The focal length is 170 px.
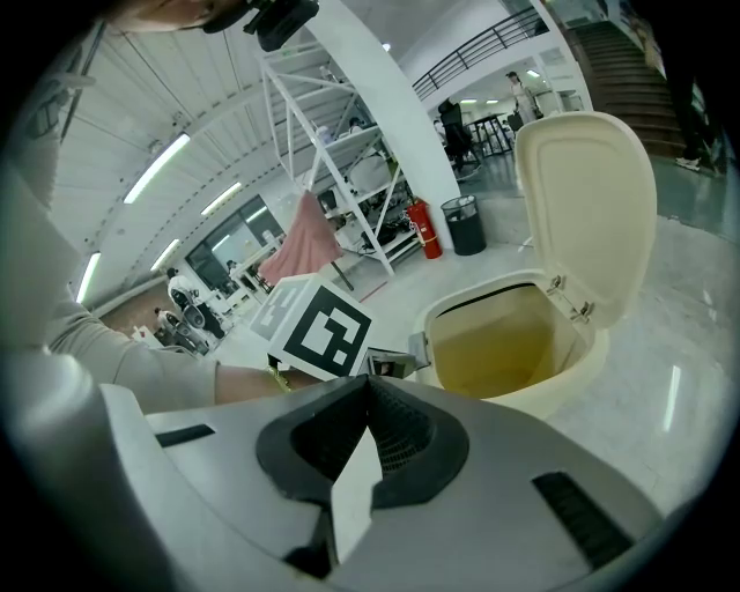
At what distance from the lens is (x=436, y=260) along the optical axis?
117.0 cm

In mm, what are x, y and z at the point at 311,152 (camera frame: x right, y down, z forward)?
(-692, -1689, 1690)

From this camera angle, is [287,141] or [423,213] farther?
[287,141]

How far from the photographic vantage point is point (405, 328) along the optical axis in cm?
84.3

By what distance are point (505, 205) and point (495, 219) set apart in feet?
0.40

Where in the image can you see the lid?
(583, 204)

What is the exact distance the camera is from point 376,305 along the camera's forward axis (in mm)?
1124

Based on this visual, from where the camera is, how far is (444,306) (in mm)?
316

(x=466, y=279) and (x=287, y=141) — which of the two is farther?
(x=287, y=141)

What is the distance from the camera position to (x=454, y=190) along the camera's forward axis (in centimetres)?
102.0

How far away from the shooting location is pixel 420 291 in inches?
39.63

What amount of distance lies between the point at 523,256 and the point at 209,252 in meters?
6.78

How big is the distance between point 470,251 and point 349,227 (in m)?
1.34

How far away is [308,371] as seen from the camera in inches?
3.98

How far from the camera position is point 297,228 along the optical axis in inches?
46.09

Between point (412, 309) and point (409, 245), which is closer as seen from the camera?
point (412, 309)

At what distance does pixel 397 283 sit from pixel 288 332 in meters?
1.13

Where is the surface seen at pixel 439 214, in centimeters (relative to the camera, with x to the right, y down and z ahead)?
(47.3, -53.3, 107.2)
